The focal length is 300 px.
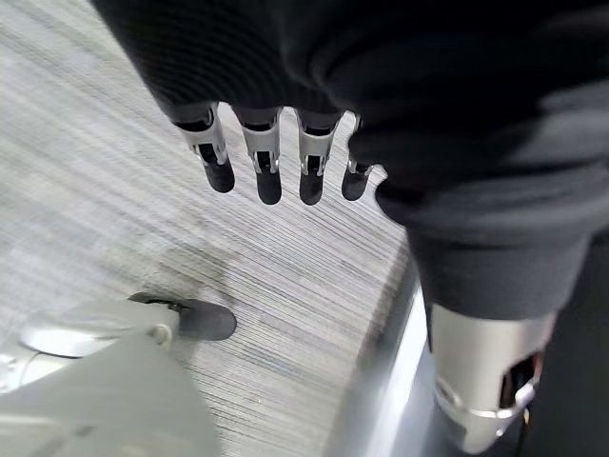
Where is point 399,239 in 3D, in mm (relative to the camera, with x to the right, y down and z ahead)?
(186, -13, 629)

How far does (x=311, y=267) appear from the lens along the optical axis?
56.7 cm

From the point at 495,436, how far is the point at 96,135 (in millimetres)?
610

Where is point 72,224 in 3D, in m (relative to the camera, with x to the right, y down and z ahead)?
(-0.371, -0.033, 0.466)

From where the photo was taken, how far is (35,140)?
18.13 inches

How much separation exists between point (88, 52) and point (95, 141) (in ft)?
0.498

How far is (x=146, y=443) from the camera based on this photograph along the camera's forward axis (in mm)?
110

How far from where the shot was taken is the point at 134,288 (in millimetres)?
479

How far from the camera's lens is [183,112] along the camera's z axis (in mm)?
101

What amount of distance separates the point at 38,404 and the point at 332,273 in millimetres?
491

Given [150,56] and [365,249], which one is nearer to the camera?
[150,56]

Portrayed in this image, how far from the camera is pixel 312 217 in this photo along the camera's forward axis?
0.577 m

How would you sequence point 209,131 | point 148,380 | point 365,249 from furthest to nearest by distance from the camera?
point 365,249
point 148,380
point 209,131

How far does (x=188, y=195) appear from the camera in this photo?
514mm

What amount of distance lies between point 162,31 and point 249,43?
0.018 metres

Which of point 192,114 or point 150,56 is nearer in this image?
point 150,56

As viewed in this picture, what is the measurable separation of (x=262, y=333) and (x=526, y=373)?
50.2 centimetres

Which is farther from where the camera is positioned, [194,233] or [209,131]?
[194,233]

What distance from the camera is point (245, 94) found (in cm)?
7.9

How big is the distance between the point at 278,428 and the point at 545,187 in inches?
23.22

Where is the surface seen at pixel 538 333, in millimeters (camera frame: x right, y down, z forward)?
(46, 18, 61)

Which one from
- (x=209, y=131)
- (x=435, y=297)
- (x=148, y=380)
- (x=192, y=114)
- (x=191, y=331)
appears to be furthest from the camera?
(x=191, y=331)

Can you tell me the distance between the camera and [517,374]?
0.217ft
